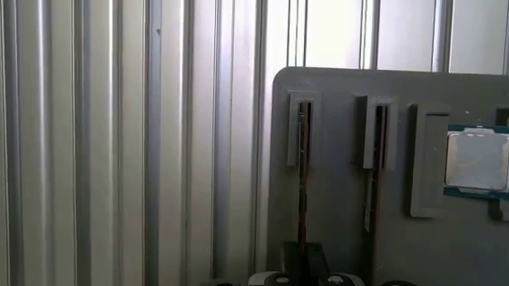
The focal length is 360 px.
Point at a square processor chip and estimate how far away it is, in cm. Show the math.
Pixel: (481, 152)
Opposite edges: (479, 197), (484, 128)
Apparent size = sqrt((484 - 479)^2 + (197 - 128)^2) = 69 px
Real size: about 3.6 cm
Depth = focal length * real size / apparent size = 360 * 3.6 / 69 = 18.8 cm
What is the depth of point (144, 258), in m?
0.206
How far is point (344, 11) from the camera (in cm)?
19.2
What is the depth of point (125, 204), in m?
0.203
